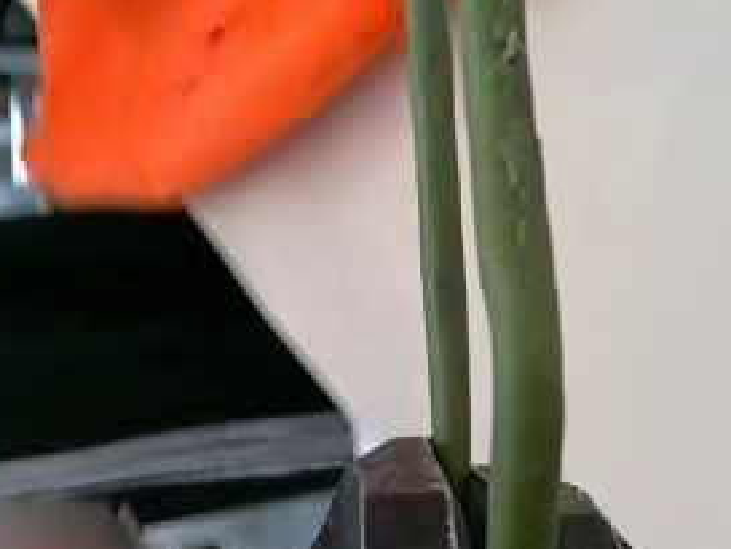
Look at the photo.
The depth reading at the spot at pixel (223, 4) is 0.280m.
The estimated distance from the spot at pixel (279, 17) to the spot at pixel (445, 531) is 0.196m.
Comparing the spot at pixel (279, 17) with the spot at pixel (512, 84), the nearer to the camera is the spot at pixel (512, 84).
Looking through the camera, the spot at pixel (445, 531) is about 0.071m away.
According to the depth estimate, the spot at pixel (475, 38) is 0.066m from the camera.
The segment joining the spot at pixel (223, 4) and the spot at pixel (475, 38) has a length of 0.225m.
